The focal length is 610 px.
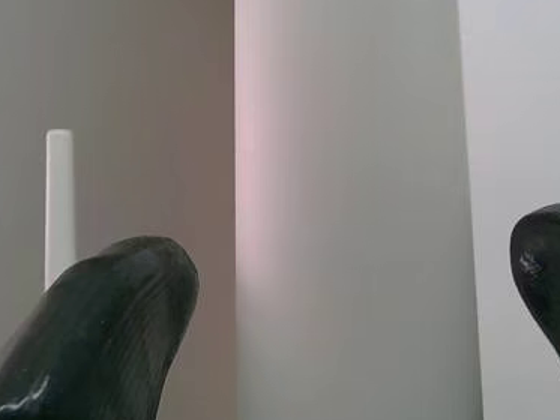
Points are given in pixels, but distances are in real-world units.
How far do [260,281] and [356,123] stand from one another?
3.0 centimetres

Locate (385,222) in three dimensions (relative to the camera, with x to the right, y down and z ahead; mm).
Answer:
(17, 2, 94)

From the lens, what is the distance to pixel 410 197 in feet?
0.315

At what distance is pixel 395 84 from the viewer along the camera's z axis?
0.095 meters

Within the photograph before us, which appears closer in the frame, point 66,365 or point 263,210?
point 66,365

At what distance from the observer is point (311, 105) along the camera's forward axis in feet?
0.312

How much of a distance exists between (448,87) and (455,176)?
0.015 meters

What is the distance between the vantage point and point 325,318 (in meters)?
0.097

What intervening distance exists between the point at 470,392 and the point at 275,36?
6.4cm

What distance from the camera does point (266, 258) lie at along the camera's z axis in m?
0.101

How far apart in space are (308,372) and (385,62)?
0.051m

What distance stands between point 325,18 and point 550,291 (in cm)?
5.3

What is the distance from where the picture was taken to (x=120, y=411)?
0.069 m

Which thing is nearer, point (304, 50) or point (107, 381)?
point (107, 381)

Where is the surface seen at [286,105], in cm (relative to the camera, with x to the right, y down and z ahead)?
(0.1, -1.7, 9.6)

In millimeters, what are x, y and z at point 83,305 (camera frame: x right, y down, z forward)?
(-22, 11, 70)

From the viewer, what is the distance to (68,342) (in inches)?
2.51

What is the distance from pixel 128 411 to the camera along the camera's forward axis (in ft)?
0.232

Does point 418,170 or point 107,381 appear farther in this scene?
point 418,170

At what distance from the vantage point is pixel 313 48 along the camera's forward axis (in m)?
0.095

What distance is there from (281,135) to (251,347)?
1.36 inches
